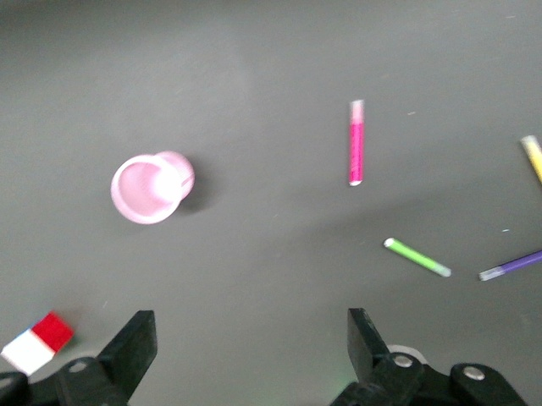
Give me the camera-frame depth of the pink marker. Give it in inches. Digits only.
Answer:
20.7
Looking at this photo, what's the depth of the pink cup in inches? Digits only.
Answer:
21.0
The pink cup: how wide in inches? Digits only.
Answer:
3.5
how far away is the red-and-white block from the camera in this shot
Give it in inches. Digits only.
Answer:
21.1
